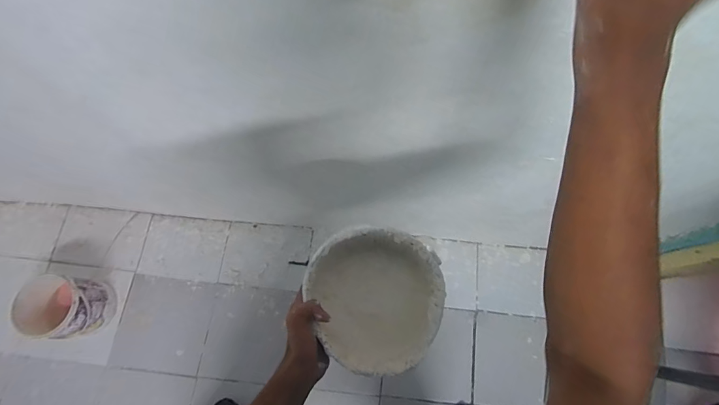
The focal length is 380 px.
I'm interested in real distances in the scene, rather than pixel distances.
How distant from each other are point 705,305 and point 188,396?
1.79 metres

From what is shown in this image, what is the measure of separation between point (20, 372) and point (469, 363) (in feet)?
4.47

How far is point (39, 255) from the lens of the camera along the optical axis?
1377mm

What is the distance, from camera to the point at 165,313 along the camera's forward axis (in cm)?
128.7

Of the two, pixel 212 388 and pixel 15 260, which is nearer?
pixel 212 388

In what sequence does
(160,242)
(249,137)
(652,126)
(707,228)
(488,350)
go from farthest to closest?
1. (160,242)
2. (488,350)
3. (707,228)
4. (249,137)
5. (652,126)

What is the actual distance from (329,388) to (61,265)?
95.4 cm

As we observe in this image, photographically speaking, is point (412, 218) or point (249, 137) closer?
point (249, 137)

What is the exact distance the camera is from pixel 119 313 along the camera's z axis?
4.189ft

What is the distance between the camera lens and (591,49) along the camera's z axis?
0.20 meters

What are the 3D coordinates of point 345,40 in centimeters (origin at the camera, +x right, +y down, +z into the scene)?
(-1.6, -19.5, 46.3)

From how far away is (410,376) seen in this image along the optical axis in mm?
1266

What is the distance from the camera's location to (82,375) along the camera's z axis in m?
1.22

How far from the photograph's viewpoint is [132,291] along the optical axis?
51.00 inches

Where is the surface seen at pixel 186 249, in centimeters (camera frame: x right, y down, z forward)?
(-58.1, 16.1, 133.7)

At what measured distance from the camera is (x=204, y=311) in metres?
1.28

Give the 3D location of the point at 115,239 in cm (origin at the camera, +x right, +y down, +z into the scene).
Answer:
(-81.0, 12.4, 133.8)

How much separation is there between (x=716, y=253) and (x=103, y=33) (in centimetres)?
129.5

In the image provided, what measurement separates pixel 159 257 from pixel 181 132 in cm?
71.1

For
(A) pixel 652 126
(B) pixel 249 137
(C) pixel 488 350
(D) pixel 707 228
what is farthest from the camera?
(C) pixel 488 350

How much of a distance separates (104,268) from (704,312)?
6.865 feet

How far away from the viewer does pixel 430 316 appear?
50.6 centimetres

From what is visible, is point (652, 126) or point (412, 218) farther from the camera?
point (412, 218)
